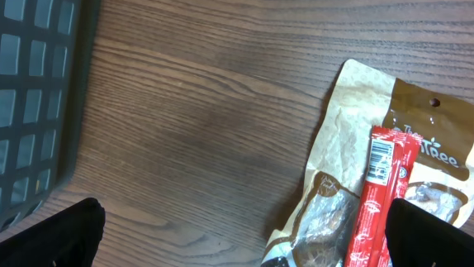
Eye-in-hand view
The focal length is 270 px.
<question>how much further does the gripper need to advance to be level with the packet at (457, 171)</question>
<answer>Still 9.6 cm.</answer>
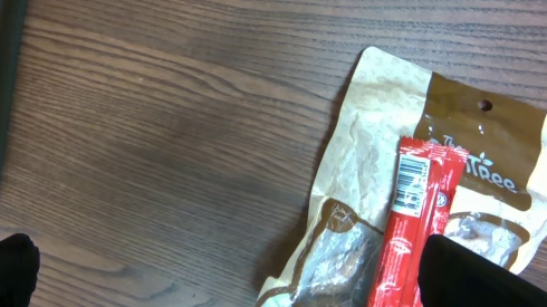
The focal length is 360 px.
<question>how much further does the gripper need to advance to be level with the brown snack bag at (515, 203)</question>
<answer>Still 9.5 cm.</answer>
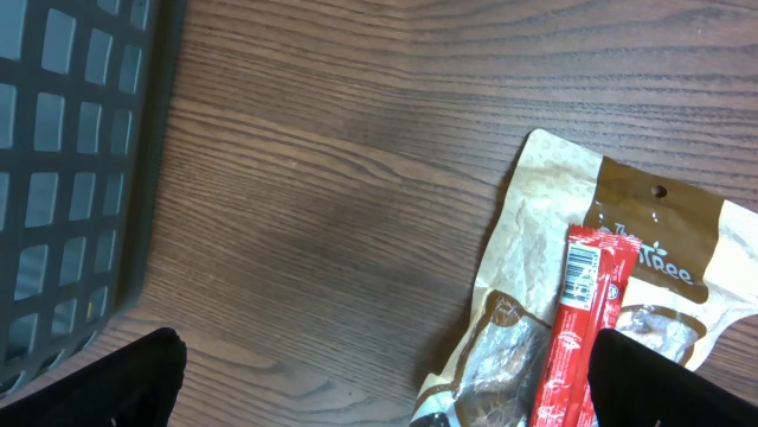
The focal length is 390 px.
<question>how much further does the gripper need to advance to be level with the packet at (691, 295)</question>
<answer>Still 9.3 cm.</answer>
